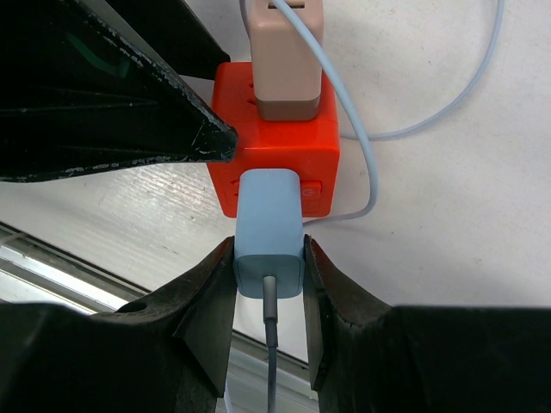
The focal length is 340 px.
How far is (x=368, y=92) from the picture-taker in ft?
0.70

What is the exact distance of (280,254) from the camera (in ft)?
0.39

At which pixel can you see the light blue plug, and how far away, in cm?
[270, 215], 13.1 cm

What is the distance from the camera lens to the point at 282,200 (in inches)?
5.32

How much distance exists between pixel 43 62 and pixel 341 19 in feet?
0.57

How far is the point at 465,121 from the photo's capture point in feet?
0.70

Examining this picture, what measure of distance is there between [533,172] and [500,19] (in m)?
0.10

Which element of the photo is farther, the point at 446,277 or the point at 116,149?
the point at 446,277

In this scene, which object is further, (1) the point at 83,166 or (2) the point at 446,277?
(2) the point at 446,277

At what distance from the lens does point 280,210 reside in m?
0.13

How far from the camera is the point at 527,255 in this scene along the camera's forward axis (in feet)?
0.74

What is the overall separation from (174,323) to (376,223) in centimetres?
18.0

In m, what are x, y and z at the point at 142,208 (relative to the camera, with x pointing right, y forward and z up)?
(-0.095, 0.230, -0.003)

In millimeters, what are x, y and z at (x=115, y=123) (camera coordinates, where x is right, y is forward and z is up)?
(-55, 110, 27)

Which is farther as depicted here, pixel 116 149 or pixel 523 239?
pixel 523 239

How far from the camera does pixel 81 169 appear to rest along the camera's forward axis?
111mm

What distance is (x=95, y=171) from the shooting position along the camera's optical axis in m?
0.11

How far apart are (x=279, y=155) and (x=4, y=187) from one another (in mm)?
210

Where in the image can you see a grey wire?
(271,344)
